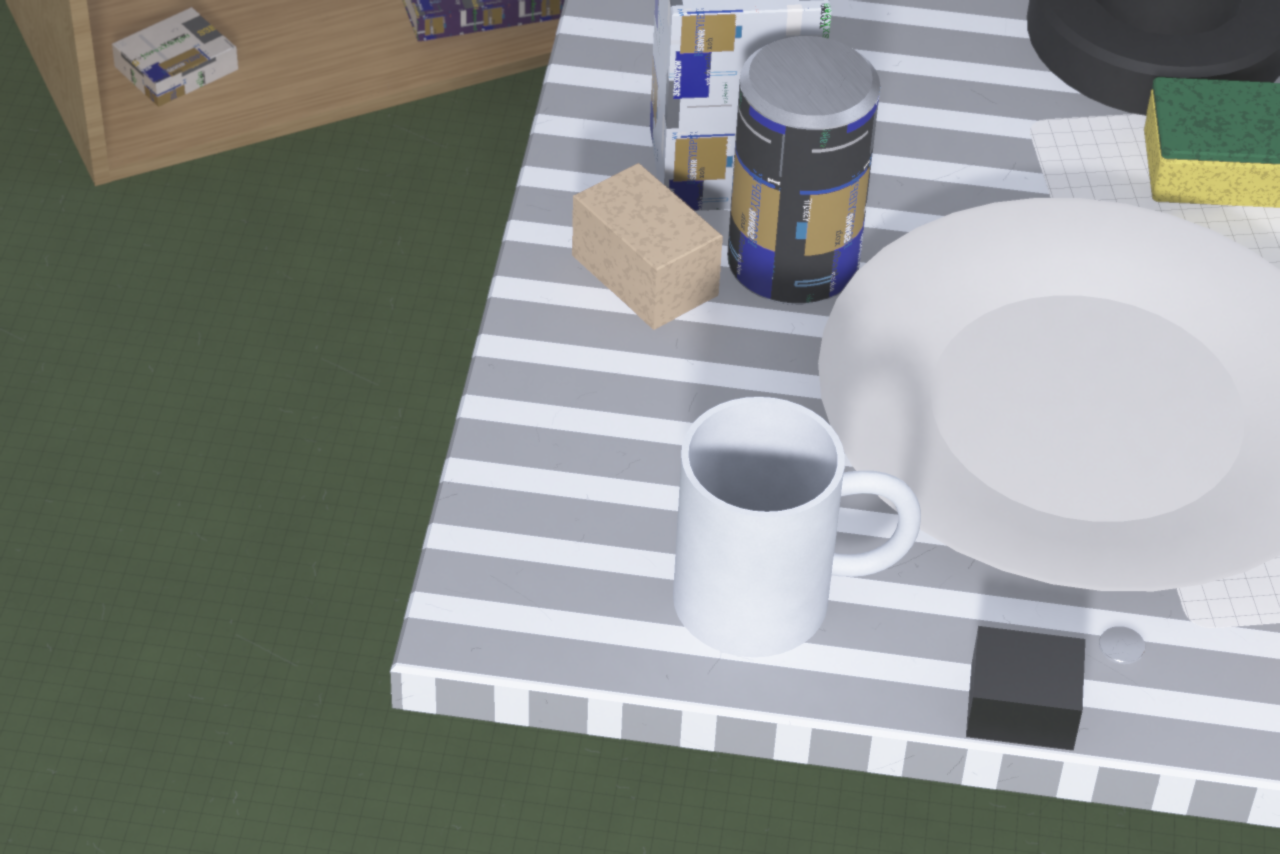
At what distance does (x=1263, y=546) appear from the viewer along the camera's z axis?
1.330 metres

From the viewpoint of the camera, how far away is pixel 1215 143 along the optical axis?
1.490 metres

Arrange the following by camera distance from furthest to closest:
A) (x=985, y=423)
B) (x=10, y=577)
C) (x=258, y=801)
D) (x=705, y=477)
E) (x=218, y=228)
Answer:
(x=218, y=228) > (x=10, y=577) > (x=258, y=801) > (x=985, y=423) > (x=705, y=477)

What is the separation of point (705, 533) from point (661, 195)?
24.7 cm

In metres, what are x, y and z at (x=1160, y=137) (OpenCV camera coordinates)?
(0.263, -0.146, 1.494)

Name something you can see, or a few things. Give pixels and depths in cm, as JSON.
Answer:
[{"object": "can", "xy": [801, 169], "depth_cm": 138.3}, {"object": "coin", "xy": [1122, 645], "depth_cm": 130.8}]

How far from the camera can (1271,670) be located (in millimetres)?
1303

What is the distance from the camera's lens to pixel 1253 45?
5.073 ft

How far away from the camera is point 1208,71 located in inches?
60.39

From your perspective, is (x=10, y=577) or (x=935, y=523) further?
(x=10, y=577)

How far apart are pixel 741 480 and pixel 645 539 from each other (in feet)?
0.196

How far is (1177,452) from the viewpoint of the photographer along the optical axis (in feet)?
4.549

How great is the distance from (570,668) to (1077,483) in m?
0.259

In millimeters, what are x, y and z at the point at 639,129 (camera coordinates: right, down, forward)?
(0, -155, 1539)

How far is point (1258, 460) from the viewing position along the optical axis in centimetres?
138.0

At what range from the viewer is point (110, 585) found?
86.73 inches

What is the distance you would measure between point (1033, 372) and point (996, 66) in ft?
0.767
